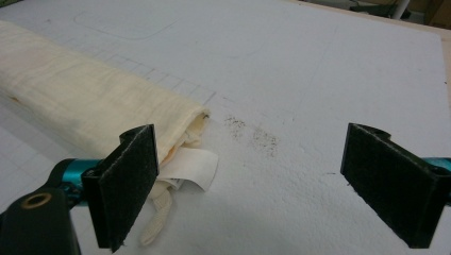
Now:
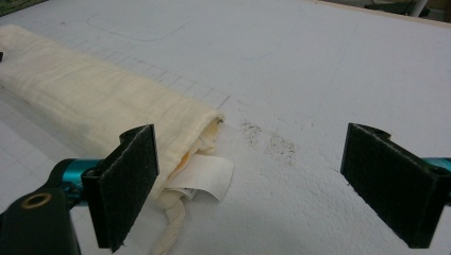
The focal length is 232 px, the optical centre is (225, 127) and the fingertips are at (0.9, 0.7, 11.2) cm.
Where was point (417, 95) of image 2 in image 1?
[391, 91]
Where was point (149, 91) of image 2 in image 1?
[138, 90]
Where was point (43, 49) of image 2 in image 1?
[32, 44]
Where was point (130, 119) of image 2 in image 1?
[121, 117]
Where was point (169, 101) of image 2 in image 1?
[157, 99]
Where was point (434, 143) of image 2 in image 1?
[404, 136]
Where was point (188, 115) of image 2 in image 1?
[175, 111]
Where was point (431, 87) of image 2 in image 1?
[404, 85]
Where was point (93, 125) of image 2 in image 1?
[84, 121]
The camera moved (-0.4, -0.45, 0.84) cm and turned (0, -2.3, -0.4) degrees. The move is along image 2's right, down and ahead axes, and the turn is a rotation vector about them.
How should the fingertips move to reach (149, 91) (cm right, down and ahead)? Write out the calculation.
In image 1: (138, 90)
Lens distortion: small
With the camera's turn undone = (138, 90) rotated by (0, 2.3, 0.4) degrees = (149, 90)
Disparity in y = 90 - 91 = -1 px, too small to triangulate
Depth by eye ≈ 18.5 cm
Right of the camera = (x - centre x) * depth / focal length = (149 - 225) * 18.5 / 232 = -6.1 cm
Down from the camera = (y - centre y) * depth / focal length = (91 - 127) * 18.5 / 232 = -2.9 cm
Offset = (right, down, depth) - fingertips = (-6.1, -2.9, 18.5) - (0.9, 0.7, 11.2) = (-7.0, -3.6, 7.3) cm
Between the fingers? no
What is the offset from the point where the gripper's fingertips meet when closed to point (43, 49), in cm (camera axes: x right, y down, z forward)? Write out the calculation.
In image 1: (32, 44)
Lens distortion: small
With the camera's turn undone = (32, 44) rotated by (0, 2.3, 0.4) degrees = (48, 45)
Disparity in x = 48 - 43 = 5 px, too small to triangulate
Depth by eye ≈ 23.5 cm
Right of the camera ≈ -18.7 cm
Down from the camera ≈ -8.0 cm
Offset = (right, down, depth) - fingertips = (-18.7, -8.0, 23.5) - (0.9, 0.7, 11.2) = (-19.6, -8.7, 12.3) cm
Between the fingers? no
